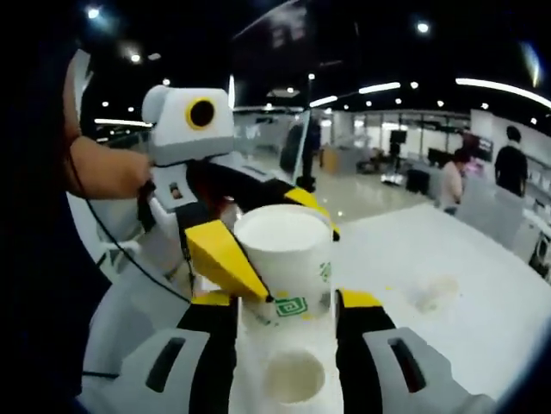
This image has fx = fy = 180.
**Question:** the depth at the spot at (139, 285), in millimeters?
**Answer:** 210mm

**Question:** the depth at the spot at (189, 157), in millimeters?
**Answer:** 133mm

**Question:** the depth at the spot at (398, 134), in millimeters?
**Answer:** 3603mm

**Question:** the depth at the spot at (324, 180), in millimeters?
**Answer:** 4584mm

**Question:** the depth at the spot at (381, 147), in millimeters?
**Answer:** 4824mm

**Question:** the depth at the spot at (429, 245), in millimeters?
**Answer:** 502mm

